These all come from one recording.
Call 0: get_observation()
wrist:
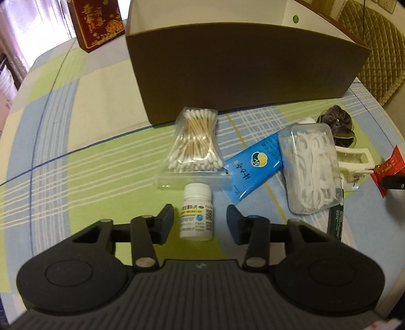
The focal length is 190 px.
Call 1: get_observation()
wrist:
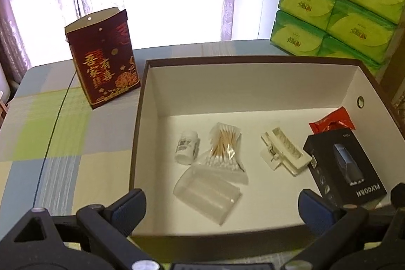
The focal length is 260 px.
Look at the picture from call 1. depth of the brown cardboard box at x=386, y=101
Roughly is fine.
About 33 centimetres.

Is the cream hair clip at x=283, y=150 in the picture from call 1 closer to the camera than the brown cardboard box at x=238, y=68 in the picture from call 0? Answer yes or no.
No.

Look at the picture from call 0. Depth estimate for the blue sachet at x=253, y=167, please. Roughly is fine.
About 19 centimetres.

